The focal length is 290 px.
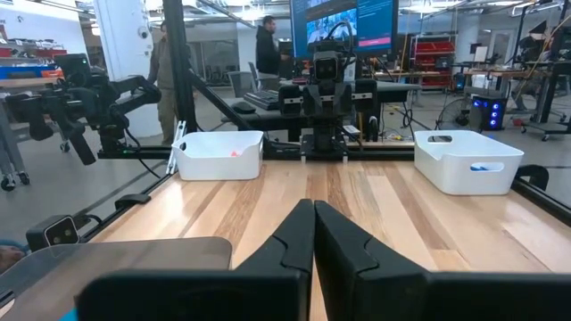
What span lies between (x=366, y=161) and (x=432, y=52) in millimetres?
4649

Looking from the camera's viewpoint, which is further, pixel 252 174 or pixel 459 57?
pixel 459 57

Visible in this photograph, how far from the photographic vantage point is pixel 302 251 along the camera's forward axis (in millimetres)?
67

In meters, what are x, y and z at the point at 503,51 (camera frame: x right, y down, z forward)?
(3.311, -1.683, 4.399)

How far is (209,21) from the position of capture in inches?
172.13

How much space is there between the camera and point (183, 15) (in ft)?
2.268

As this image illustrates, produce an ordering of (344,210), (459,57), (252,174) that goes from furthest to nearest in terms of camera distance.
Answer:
1. (459,57)
2. (252,174)
3. (344,210)

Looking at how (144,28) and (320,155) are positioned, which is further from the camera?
(144,28)

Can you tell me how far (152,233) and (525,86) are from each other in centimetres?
540.6

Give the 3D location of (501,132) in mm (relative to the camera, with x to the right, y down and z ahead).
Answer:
(3057, -417, 4097)

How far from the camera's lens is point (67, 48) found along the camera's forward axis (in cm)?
424.7

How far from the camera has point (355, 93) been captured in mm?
575

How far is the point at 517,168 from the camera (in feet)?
1.862

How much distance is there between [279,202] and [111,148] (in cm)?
56.5

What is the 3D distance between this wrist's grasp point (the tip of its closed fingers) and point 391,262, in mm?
49

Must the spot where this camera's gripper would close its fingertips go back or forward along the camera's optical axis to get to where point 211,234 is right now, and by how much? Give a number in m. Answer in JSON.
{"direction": "forward", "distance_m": 0.339}

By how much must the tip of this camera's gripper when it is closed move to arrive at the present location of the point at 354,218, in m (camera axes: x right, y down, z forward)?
(0.102, 0.075, 0.369)

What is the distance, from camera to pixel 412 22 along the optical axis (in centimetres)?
450.1

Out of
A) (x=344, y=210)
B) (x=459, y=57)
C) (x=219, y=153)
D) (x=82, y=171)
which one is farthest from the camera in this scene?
(x=459, y=57)

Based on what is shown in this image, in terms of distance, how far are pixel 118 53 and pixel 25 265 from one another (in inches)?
154.38

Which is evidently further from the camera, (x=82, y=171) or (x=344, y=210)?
(x=82, y=171)

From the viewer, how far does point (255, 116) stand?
1.036 m

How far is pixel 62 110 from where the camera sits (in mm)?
722

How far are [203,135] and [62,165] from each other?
3.530m

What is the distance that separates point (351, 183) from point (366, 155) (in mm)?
168

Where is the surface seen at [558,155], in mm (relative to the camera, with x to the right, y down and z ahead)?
(2985, -68, 3166)

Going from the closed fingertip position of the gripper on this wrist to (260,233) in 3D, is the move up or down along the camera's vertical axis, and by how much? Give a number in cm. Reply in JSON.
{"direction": "down", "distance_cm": 9.1}
